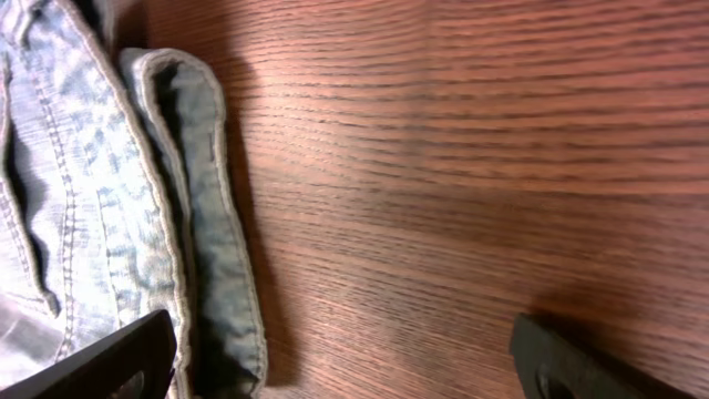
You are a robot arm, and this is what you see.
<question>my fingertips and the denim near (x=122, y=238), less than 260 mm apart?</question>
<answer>Yes</answer>
